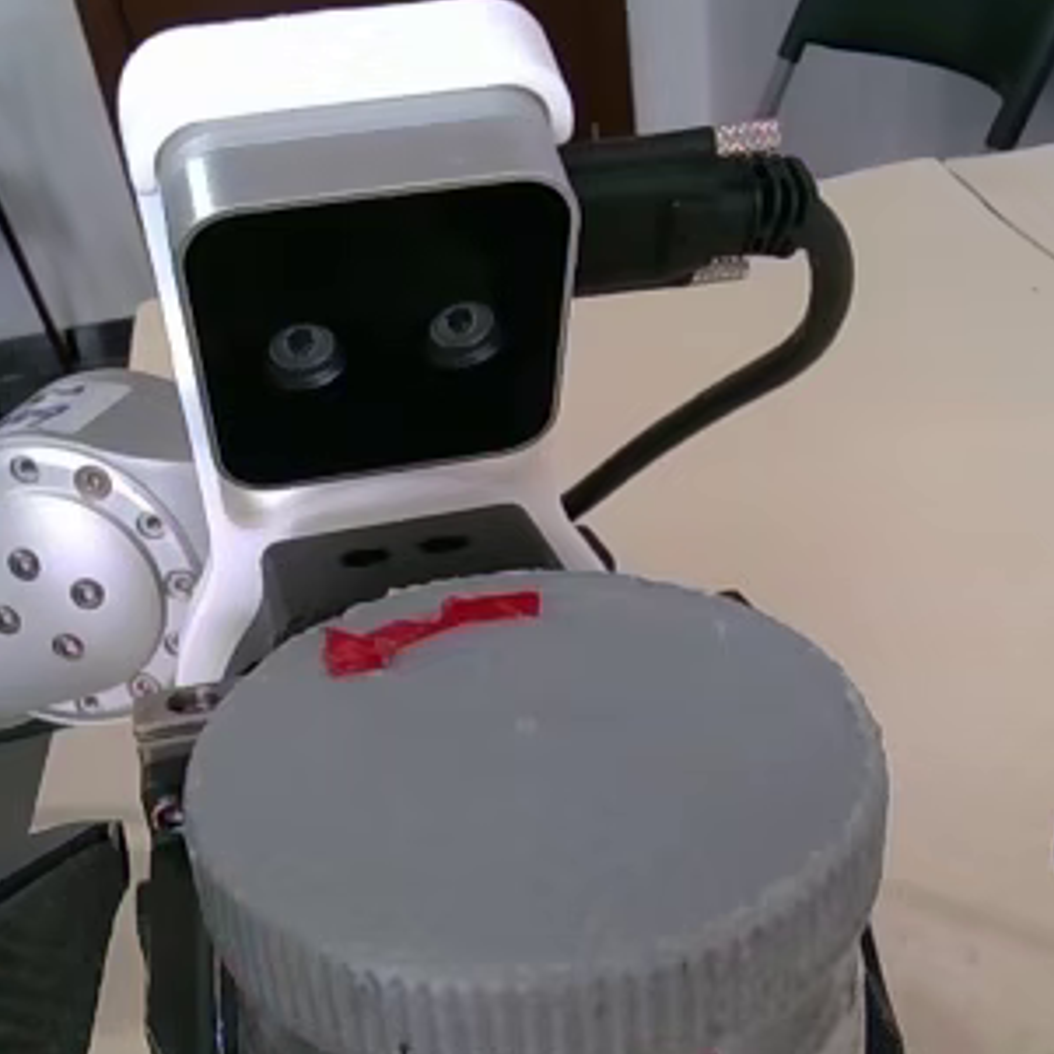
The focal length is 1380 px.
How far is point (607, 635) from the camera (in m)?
0.10
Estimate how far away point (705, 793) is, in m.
0.08
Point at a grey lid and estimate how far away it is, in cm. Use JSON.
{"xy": [572, 842], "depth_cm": 8.0}
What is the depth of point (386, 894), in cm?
7.8
